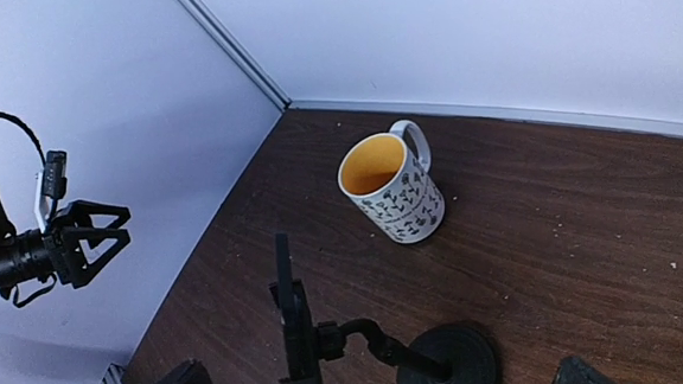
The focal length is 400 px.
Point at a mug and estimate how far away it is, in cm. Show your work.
Position in the image: (372, 160)
Edge pixels: (368, 136), (423, 239)
Apparent size = sqrt((423 - 368)^2 + (239 - 136)^2) = 117 px
True size: about 14.0 cm
Distance from the camera = focal length * true size / apparent size = 400 * 14.0 / 117 = 47.9 cm
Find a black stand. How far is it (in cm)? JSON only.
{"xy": [448, 370], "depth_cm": 35.8}
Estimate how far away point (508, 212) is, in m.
0.459
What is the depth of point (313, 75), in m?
0.778
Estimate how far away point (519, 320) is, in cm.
37.6
